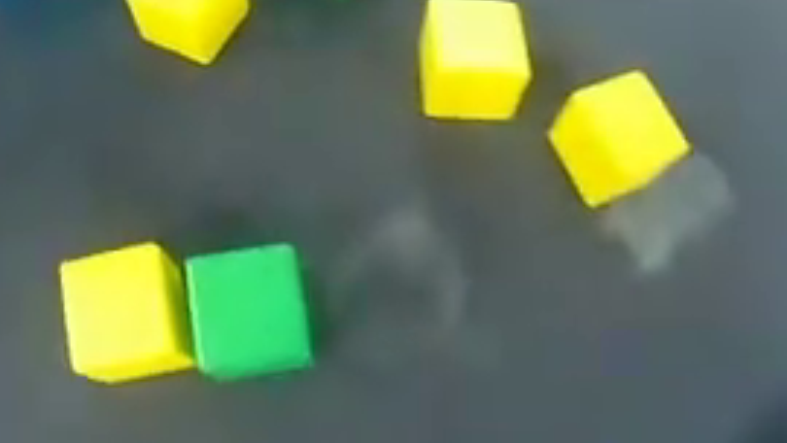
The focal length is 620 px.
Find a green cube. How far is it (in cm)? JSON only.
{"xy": [255, 310], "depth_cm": 15.4}
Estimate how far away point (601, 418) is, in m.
0.175
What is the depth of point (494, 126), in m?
0.201
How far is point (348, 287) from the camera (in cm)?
18.5
